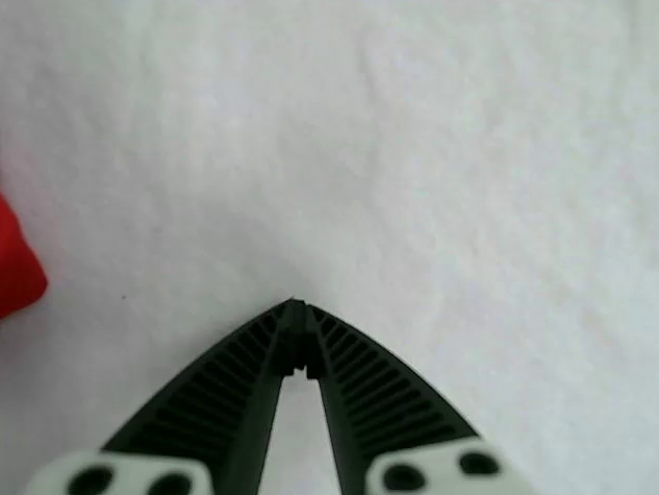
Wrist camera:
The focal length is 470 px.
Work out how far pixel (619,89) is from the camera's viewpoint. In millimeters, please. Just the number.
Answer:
114
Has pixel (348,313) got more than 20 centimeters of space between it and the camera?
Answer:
Nope.
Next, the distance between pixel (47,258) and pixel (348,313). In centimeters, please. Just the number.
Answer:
8.5
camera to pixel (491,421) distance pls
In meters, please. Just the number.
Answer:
0.130
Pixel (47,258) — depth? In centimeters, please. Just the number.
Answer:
13.1
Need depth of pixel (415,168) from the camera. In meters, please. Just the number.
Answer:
0.120
